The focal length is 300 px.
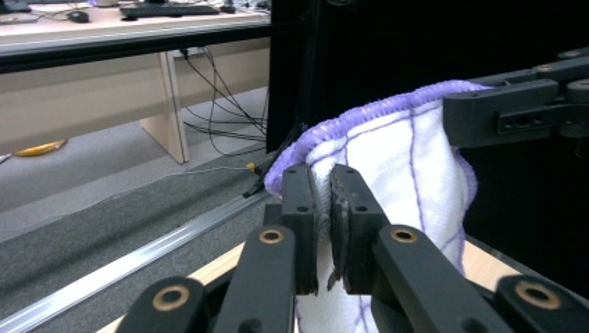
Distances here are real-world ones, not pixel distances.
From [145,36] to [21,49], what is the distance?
269 mm

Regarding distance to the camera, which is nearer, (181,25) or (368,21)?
(368,21)

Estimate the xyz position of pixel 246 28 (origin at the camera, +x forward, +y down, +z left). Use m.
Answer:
(1.018, -0.469, 0.162)

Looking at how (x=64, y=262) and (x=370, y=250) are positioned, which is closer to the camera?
(x=370, y=250)

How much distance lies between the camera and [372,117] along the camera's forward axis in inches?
4.83

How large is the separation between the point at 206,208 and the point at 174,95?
1.839ft

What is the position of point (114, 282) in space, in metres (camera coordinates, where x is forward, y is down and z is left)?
(1.071, 0.414, 0.644)

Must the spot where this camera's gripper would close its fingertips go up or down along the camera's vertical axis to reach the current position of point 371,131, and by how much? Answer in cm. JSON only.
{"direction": "up", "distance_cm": 2.2}

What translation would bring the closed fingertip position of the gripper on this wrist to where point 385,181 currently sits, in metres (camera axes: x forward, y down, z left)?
(0.011, -0.002, -0.028)

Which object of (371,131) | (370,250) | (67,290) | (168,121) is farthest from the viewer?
(168,121)

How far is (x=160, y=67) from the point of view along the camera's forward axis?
134.5 cm

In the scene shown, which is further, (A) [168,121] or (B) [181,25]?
(A) [168,121]

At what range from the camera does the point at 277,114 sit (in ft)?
4.747

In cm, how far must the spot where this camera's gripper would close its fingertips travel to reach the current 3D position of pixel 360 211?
3.9

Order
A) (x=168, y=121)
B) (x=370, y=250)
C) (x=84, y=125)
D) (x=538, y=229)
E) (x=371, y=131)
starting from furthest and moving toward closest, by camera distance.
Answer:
(x=168, y=121) → (x=84, y=125) → (x=538, y=229) → (x=371, y=131) → (x=370, y=250)

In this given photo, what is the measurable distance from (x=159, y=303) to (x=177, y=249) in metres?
1.280

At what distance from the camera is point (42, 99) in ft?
3.665

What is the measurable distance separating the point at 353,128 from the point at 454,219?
71 mm

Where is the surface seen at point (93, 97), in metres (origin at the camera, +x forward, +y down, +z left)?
(1.232, -0.285, 0.827)

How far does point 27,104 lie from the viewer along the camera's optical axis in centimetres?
109.3

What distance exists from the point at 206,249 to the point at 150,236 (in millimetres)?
245

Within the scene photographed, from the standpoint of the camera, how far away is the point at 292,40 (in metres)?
1.234

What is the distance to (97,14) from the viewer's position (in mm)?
1217

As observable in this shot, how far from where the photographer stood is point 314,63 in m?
1.252

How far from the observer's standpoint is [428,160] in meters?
0.128

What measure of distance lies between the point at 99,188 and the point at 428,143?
167.1cm

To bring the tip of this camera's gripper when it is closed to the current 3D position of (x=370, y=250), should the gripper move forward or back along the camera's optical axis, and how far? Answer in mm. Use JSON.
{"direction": "back", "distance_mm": 39}
